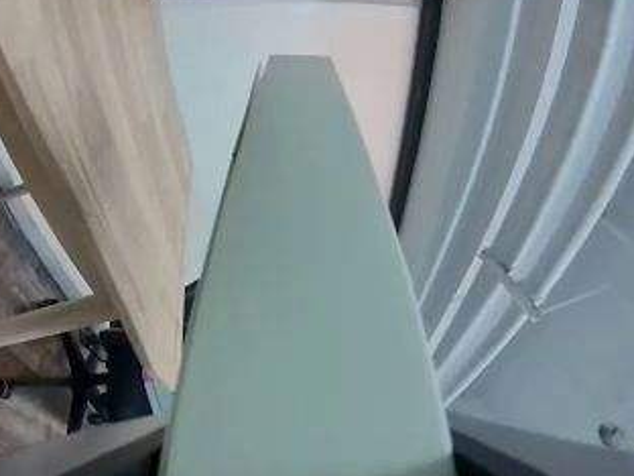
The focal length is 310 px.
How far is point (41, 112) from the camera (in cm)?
18.4
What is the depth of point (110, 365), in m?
0.85
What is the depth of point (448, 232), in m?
1.43
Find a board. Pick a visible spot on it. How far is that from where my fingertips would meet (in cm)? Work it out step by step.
Where the fingertips would meet: pixel (315, 404), depth: about 11.0 cm
Board: pixel (303, 352), depth: about 9.0 cm
Ahead = object depth - fingertip depth = 9.0 - 11.0 = -2.0 cm
Right of the fingertips: about -0.5 cm
Down from the fingertips: about -2.6 cm
Total distance = sqrt(ahead^2 + right^2 + down^2) = sqrt((-2.0)^2 + (-0.5)^2 + (-2.6)^2) = 3.3 cm
